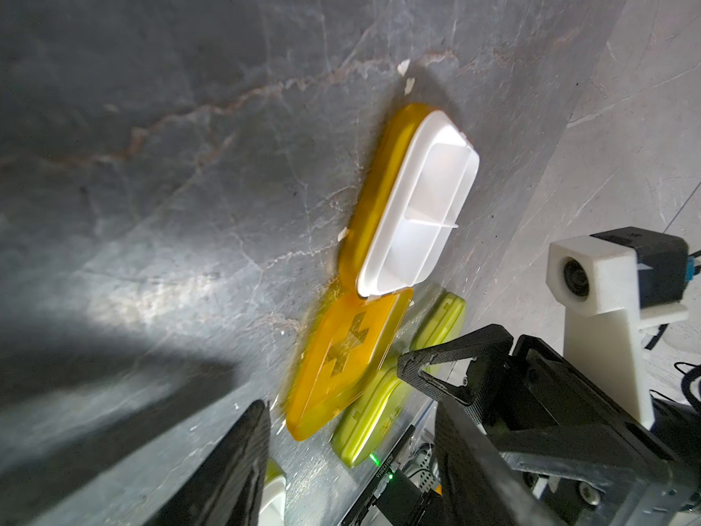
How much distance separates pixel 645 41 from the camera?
0.393 metres

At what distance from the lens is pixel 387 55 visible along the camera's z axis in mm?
82

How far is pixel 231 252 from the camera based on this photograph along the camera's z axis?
72mm

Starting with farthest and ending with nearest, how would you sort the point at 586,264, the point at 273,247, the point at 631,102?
the point at 631,102 > the point at 586,264 > the point at 273,247

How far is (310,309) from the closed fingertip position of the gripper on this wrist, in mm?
37

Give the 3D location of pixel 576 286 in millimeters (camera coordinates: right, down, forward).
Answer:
(111, 11, 145)

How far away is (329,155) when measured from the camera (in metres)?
0.083

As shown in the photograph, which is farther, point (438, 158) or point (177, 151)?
point (438, 158)

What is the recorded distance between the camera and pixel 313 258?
9.9 cm

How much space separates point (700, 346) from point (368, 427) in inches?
22.66

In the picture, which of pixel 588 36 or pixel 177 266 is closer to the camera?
pixel 177 266

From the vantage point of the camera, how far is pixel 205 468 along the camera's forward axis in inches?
2.64

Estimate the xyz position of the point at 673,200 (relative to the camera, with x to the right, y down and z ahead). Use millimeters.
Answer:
(471, -86, 421)

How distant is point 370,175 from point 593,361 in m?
0.150

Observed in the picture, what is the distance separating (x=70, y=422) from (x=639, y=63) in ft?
2.127

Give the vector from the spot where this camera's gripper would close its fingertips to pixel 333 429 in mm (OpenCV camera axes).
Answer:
(-12, 56, 101)

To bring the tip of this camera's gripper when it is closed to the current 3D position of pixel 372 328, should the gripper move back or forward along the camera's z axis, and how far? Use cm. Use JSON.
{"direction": "forward", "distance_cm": 5.6}

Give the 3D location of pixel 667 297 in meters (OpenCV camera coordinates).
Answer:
(0.137, 0.014, 0.127)

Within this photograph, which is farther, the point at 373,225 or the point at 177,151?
the point at 373,225

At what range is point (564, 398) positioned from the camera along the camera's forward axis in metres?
0.156

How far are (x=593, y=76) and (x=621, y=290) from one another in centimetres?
48.5

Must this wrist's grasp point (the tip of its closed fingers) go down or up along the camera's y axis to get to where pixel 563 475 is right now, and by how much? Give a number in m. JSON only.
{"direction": "down", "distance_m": 0.030}

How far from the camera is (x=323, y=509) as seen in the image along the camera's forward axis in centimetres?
29.2

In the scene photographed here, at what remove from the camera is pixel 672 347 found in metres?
0.465

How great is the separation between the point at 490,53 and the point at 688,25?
0.485 m

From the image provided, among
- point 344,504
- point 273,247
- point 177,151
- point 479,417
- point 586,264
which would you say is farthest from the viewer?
point 344,504

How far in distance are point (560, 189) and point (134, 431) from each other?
621 millimetres
